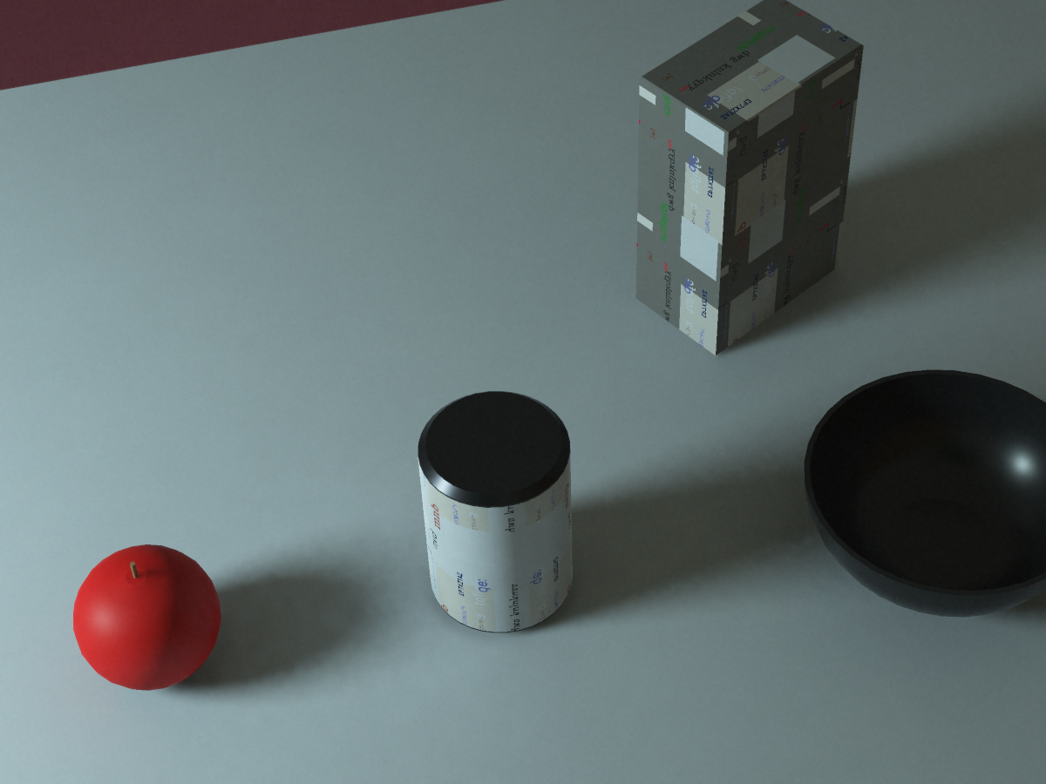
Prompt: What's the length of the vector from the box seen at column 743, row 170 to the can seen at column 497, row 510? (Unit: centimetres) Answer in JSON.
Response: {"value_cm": 24.3}

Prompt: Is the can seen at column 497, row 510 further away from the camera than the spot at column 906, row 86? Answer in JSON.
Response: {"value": false}

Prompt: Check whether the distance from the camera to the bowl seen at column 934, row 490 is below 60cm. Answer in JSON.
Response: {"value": false}

